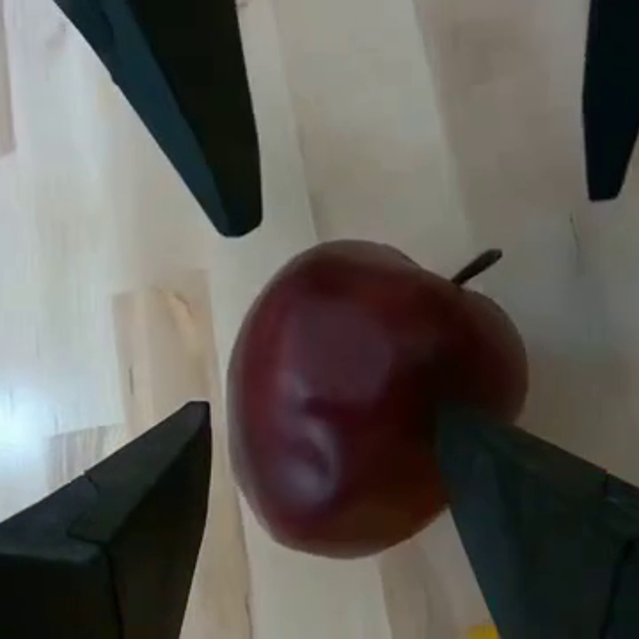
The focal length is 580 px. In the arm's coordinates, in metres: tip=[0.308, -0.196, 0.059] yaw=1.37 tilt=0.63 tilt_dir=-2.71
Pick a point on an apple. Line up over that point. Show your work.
Apple: pixel (377, 400)
Where the gripper would land: (337, 424)
Offset right in the picture: about 0.008 m
Offset up in the picture: about 0.005 m
Picture right, in the arm's axes = (cos(yaw), sin(yaw)) = (cos(1.37), sin(1.37)) = (0.199, 0.980)
Picture up, in the arm's axes = (-sin(yaw), cos(yaw)) = (-0.980, 0.199)
Move = offset right * picture right + offset up * picture up = 0.008 * (0.199, 0.980) + 0.005 * (-0.980, 0.199) = (-0.003, 0.009) m
New position = tip + move = (0.308, -0.196) + (-0.003, 0.009) = (0.305, -0.187) m
Distance to move = sqrt((-0.003)^2 + 0.009^2) = 0.009 m
Lined up already (within 0.02 m)? 0.009 < 0.02, so yes
